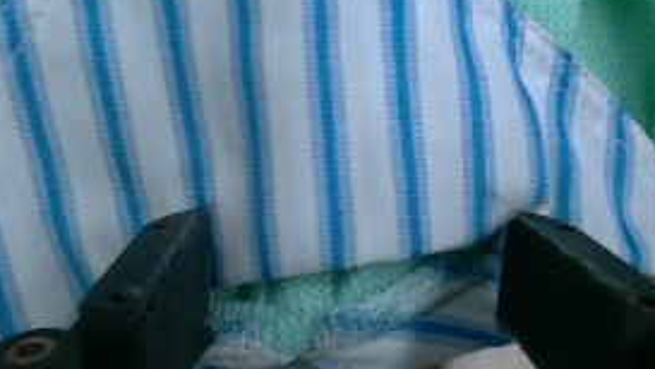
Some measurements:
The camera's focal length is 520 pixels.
**What's the depth of the spot at pixel x=574, y=351 in this frame in cm?**
7.3 centimetres

**Between the spot at pixel x=536, y=99 and the spot at pixel x=166, y=286, which is at greater depth?**
the spot at pixel x=536, y=99

**Estimate the camera's range to the spot at pixel x=281, y=264. Answer in cm.**
9.8 centimetres

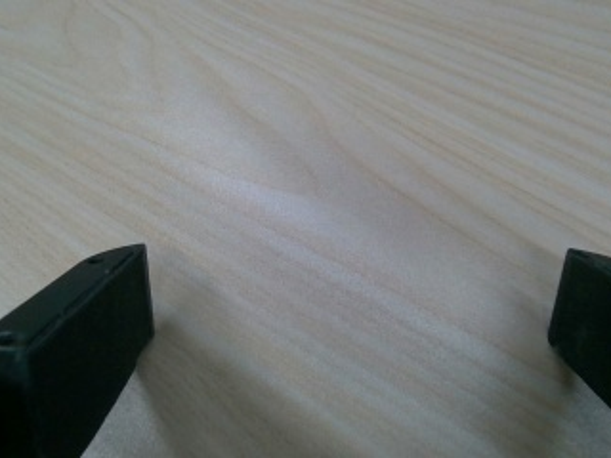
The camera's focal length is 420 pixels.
**What's the depth of the spot at pixel x=323, y=245 in this frame in cm?**
10.6 centimetres

**Between the spot at pixel x=220, y=336 and the spot at pixel x=83, y=430, which is at greater depth?**
the spot at pixel x=220, y=336

**Estimate the camera's range to the spot at pixel x=247, y=124. Answer in cm.**
12.5 centimetres

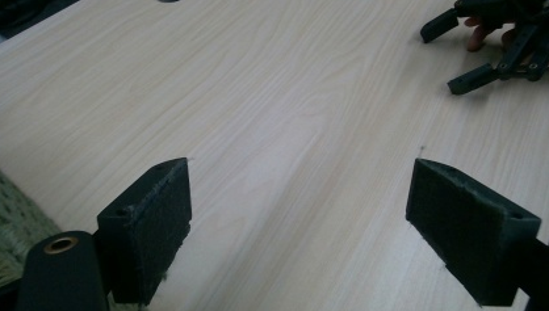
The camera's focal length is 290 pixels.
**What's the depth of the spot at pixel x=482, y=257 in this frame in cm?**
6.8 centimetres

**Between the spot at pixel x=481, y=215 and the spot at pixel x=318, y=15, which is at greater depth?**
the spot at pixel x=318, y=15

**Estimate the camera's range to the spot at pixel x=162, y=110. Answer in cm.**
28.8 centimetres

